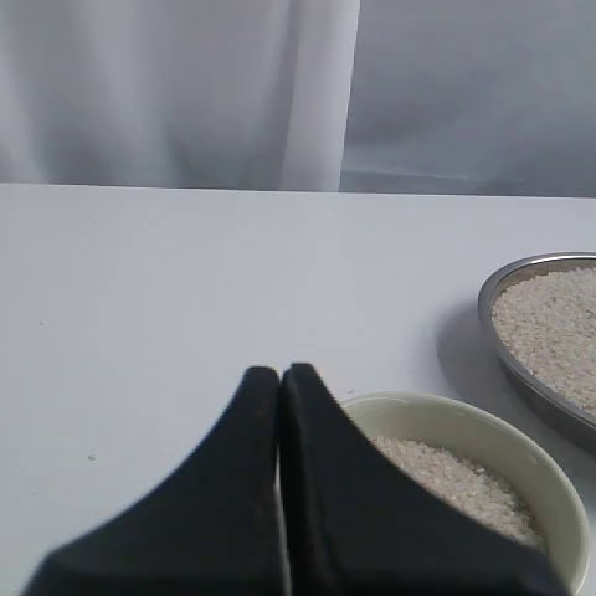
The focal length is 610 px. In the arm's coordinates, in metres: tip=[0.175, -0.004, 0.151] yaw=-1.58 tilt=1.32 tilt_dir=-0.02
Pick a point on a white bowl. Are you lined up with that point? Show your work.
White bowl: pixel (556, 477)
Going straight down, the gripper lands: below the image
Offset right in the image ~ 0.132 m
Offset up in the image ~ 0.096 m
Image right, in the arm's axes = (cos(yaw), sin(yaw)) = (cos(-1.58), sin(-1.58)) = (-0.009, -1.000)
Image up, in the arm's axes = (-sin(yaw), cos(yaw)) = (1.000, -0.009)
Move = offset right * image right + offset up * image up = 0.132 * (-0.009, -1.000) + 0.096 * (1.000, -0.009) = (0.095, -0.133) m
Goal = tip + move = (0.175, -0.004) + (0.095, -0.133) = (0.270, -0.137) m
Length of the move = sqrt(0.095**2 + (-0.133)**2) = 0.163 m
Lined up (within 0.02 m)? 0.163 >= 0.02, so no
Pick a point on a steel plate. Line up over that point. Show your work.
Steel plate: pixel (501, 289)
Going straight down, the gripper lands: below the image
Offset right in the image ~ 0.169 m
Offset up in the image ~ 0.276 m
Image right, in the arm's axes = (cos(yaw), sin(yaw)) = (cos(-1.58), sin(-1.58)) = (-0.009, -1.000)
Image up, in the arm's axes = (-sin(yaw), cos(yaw)) = (1.000, -0.009)
Move = offset right * image right + offset up * image up = 0.169 * (-0.009, -1.000) + 0.276 * (1.000, -0.009) = (0.274, -0.171) m
Goal = tip + move = (0.175, -0.004) + (0.274, -0.171) = (0.449, -0.175) m
Length of the move = sqrt(0.274**2 + (-0.171)**2) = 0.323 m
Lined up already (within 0.02 m)? 0.323 >= 0.02, so no
